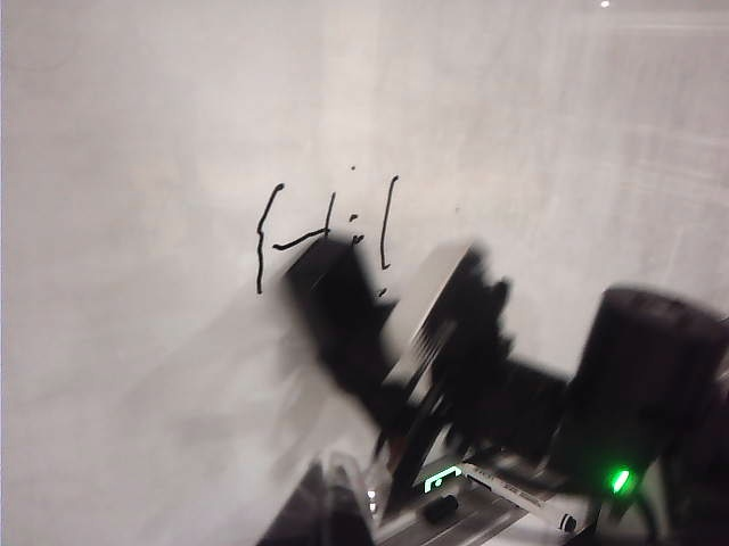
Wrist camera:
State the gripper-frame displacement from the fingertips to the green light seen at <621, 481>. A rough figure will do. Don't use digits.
right: fourteen centimetres, down: fifteen centimetres, forward: twelve centimetres

